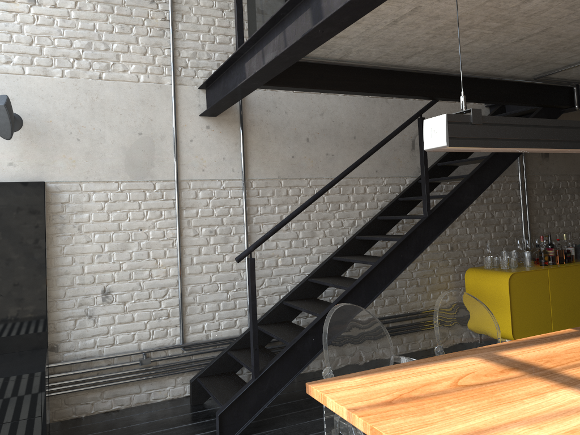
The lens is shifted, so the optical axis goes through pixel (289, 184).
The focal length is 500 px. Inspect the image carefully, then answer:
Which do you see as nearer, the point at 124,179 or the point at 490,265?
the point at 124,179

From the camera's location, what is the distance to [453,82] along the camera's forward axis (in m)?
4.00

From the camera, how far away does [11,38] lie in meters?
3.64

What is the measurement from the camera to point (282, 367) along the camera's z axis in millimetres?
3357

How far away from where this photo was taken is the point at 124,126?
3918 millimetres

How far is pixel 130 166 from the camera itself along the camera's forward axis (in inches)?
154

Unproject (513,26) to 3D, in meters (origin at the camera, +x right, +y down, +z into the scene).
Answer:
(1.35, -0.95, 3.02)

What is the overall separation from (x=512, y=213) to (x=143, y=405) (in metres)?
4.25

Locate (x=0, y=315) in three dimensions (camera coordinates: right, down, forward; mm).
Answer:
(-1967, 890, 3409)

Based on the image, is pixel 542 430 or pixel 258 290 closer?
pixel 542 430

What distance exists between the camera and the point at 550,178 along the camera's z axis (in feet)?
19.3

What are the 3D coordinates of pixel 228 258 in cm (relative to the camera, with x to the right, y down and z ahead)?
(-51, 62, 420)

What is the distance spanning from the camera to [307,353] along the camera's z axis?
344 centimetres

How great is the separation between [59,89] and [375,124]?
2814mm

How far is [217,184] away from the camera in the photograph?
4202 millimetres

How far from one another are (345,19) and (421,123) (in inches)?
77.2

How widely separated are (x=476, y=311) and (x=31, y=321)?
2922 mm

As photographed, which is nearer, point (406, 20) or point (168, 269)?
point (406, 20)

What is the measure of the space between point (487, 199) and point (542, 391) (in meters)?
3.89

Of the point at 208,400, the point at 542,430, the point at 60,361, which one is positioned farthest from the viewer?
the point at 208,400

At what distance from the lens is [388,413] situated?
1.68 m

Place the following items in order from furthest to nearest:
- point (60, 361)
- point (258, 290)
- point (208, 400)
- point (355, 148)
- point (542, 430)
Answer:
point (355, 148) > point (258, 290) > point (208, 400) > point (60, 361) > point (542, 430)

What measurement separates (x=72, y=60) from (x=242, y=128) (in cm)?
141
